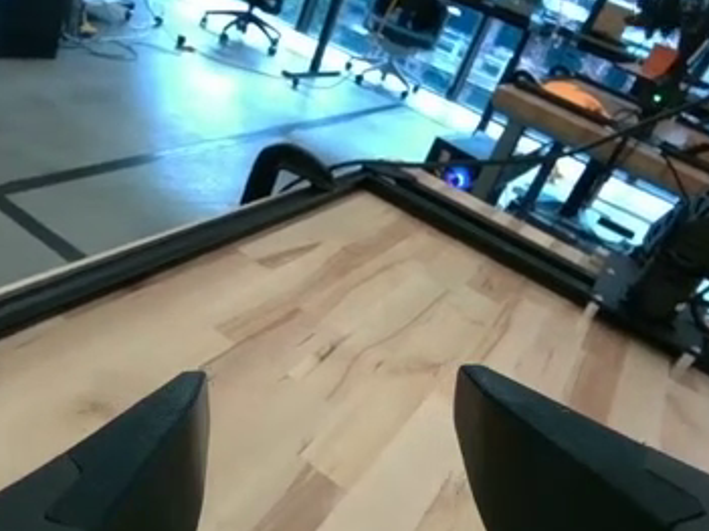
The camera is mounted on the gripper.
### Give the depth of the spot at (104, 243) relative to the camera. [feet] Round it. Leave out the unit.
7

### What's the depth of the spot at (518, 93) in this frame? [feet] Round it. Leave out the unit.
7

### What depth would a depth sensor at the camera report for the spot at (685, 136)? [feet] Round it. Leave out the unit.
7

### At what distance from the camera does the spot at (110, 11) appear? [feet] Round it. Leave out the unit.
13

